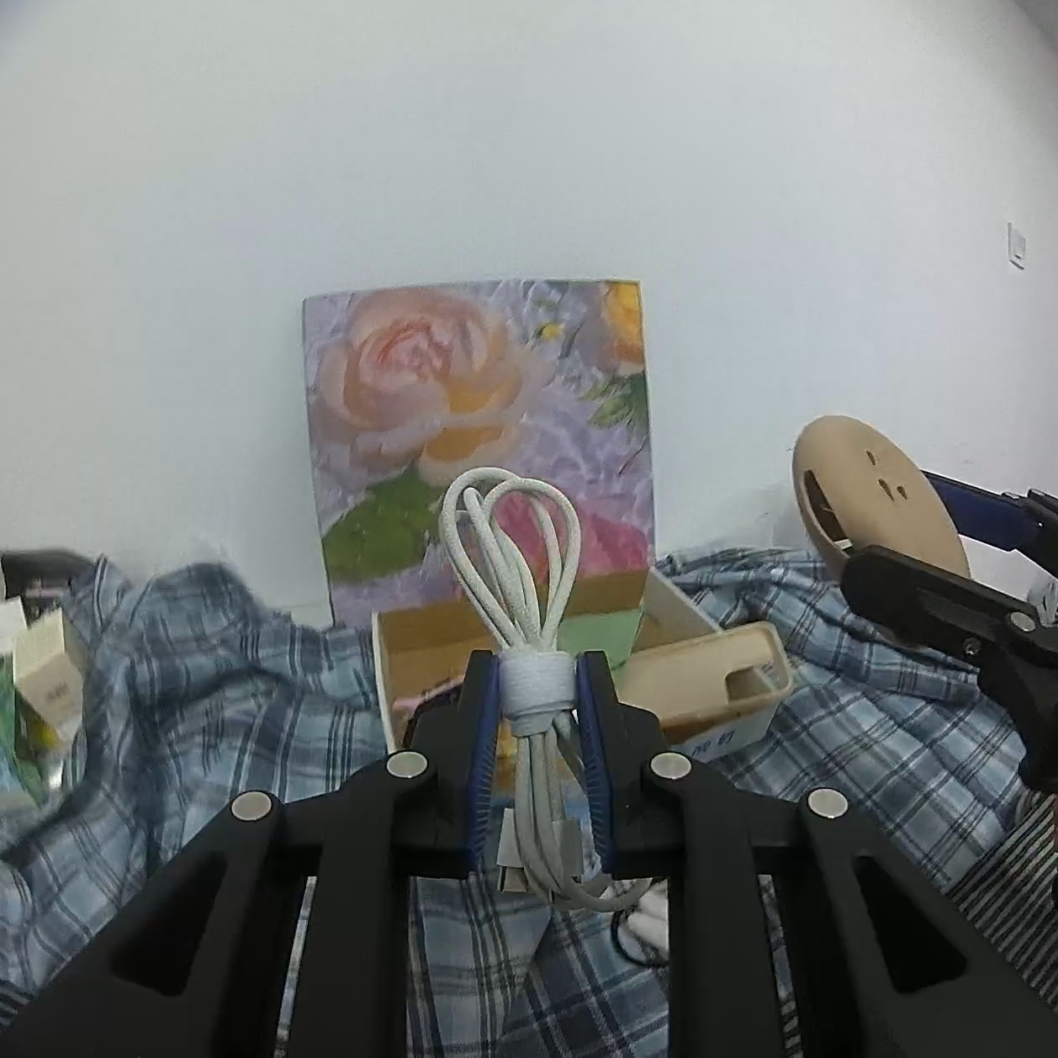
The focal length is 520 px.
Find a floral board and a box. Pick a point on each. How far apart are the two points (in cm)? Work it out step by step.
Floral board: pixel (526, 376), depth ≈ 42.1 cm
Box: pixel (422, 646), depth ≈ 39.6 cm
Difference across the image ≈ 23.5 cm
Depth difference = 42.1 - 39.6 = 2.5 cm
Straight-line distance = √(difference across the image² + depth difference²) = √(23.5² + 2.5²) = 23.6 cm
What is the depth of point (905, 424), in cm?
62.2
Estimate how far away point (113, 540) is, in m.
0.39
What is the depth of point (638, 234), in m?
0.43
